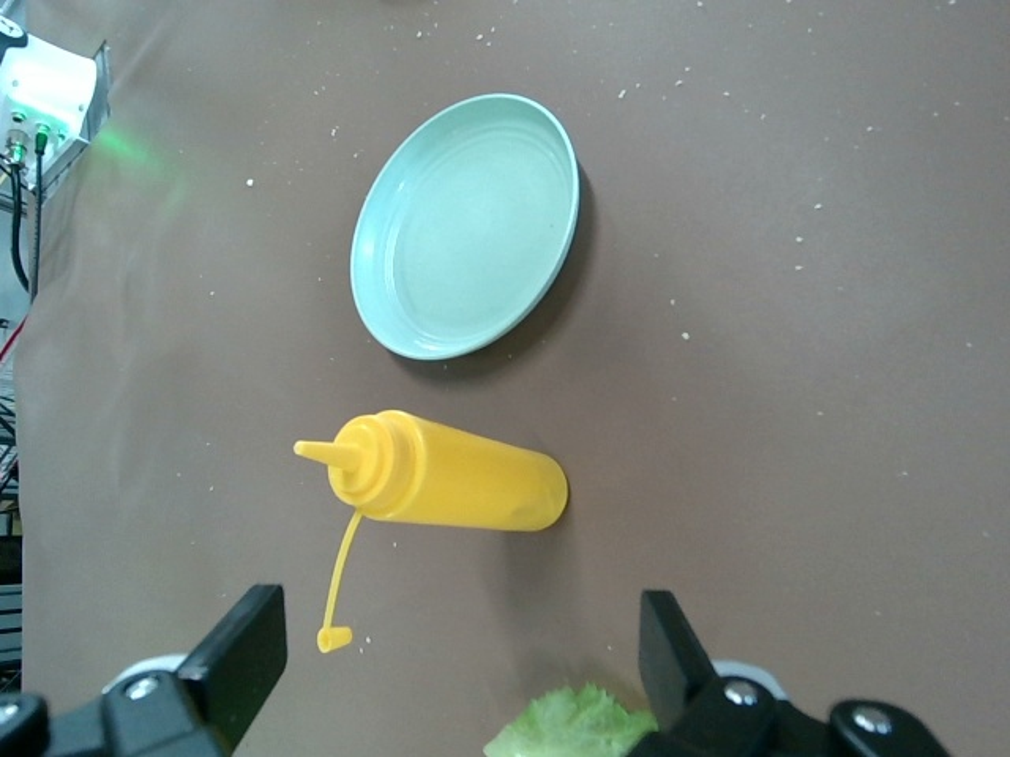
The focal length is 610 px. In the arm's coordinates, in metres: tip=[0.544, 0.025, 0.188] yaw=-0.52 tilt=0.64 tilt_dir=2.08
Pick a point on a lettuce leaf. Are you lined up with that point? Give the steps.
Lettuce leaf: at (565, 724)
Spot straight below the gripper: (682, 550)
Offset right in the picture ≈ -0.056 m
Offset up in the picture ≈ -0.085 m
Picture right, in the arm's axes = (cos(yaw), sin(yaw)) = (cos(-0.52), sin(-0.52)) = (0.868, -0.497)
Picture up, in the arm's axes = (-sin(yaw), cos(yaw)) = (0.497, 0.868)
Move = offset right × picture right + offset up × picture up = -0.056 × (0.868, -0.497) + (-0.085) × (0.497, 0.868) = (-0.091, -0.046) m
Goal = tip + move = (0.544, 0.025) + (-0.091, -0.046) = (0.453, -0.021) m
Length of the move = √((-0.091)² + (-0.046)²) = 0.102 m
Lined up (within 0.02 m)? 0.102 ≥ 0.02, so no
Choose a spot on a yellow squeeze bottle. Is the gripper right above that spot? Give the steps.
Yellow squeeze bottle: at (401, 469)
Spot straight below the gripper: (682, 550)
Offset right in the picture ≈ -0.070 m
Offset up in the picture ≈ 0.040 m
Picture right, in the arm's axes = (cos(yaw), sin(yaw)) = (cos(-0.52), sin(-0.52)) = (0.868, -0.497)
Picture up, in the arm's axes = (-sin(yaw), cos(yaw)) = (0.497, 0.868)
Move = offset right × picture right + offset up × picture up = -0.070 × (0.868, -0.497) + 0.040 × (0.497, 0.868) = (-0.041, 0.070) m
Goal = tip + move = (0.544, 0.025) + (-0.041, 0.070) = (0.503, 0.095) m
Length of the move = √((-0.041)² + 0.070²) = 0.081 m
Lined up (within 0.02 m)? 0.081 ≥ 0.02, so no
